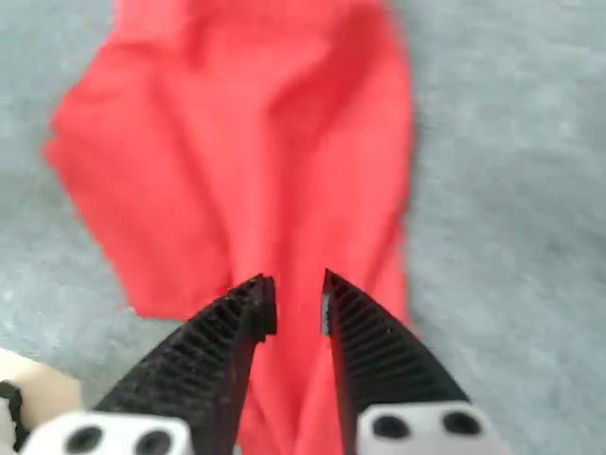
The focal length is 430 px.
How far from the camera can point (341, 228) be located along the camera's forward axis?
232mm

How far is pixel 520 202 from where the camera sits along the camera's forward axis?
0.714 feet

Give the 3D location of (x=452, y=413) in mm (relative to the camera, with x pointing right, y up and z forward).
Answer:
(28, -35, 80)

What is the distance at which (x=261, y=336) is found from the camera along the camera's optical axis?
12.7 centimetres

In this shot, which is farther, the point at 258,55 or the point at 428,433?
the point at 258,55

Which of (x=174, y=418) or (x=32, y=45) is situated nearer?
(x=174, y=418)

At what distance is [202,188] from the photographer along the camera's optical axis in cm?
23.9

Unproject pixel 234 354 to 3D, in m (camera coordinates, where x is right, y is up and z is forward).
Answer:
(-0.015, -0.031, 0.101)

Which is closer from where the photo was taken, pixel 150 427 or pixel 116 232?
pixel 150 427

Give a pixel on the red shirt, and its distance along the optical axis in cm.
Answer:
(246, 143), 23.2 cm

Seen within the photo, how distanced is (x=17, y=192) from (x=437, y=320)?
25.2 centimetres

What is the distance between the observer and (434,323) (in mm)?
232

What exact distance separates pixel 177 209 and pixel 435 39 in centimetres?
16.1

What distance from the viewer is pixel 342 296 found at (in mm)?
124

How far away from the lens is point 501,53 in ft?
0.684

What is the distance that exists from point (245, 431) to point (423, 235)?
0.512 feet

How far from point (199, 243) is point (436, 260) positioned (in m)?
0.131

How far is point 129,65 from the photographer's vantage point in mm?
234
